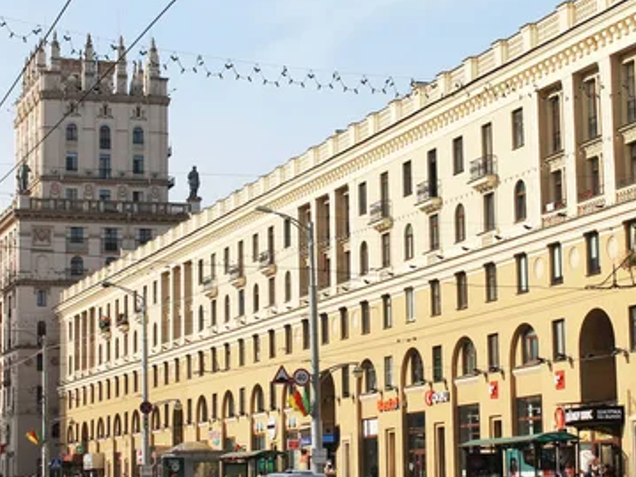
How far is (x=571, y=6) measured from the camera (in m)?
58.0

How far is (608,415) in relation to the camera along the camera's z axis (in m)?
53.8

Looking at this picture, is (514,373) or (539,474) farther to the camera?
(514,373)

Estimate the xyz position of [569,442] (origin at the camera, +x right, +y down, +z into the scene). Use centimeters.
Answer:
(786, 637, 4741)

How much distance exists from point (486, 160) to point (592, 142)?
822 cm

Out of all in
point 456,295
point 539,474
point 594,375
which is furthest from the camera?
point 456,295

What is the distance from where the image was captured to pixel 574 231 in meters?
57.6

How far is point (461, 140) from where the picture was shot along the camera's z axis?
66.9m

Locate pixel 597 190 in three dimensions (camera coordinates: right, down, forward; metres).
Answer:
(10.45, -1.79, 56.50)

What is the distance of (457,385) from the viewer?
6675 cm

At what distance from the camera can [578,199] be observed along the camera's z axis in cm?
5737

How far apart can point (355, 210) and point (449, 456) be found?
16227mm

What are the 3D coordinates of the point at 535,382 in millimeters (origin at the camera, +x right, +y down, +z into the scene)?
(8640, 5694, 60160)

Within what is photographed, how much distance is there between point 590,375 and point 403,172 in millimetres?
18743

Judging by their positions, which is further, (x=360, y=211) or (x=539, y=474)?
(x=360, y=211)

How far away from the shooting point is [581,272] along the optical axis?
57146mm

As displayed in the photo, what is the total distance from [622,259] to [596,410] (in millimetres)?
5487

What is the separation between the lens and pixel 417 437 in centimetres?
7085

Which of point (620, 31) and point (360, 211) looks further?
point (360, 211)

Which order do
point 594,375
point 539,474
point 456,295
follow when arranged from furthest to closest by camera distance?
point 456,295 > point 594,375 > point 539,474

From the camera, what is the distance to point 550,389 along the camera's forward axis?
193 feet

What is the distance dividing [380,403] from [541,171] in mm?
18929

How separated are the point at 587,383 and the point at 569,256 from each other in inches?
197
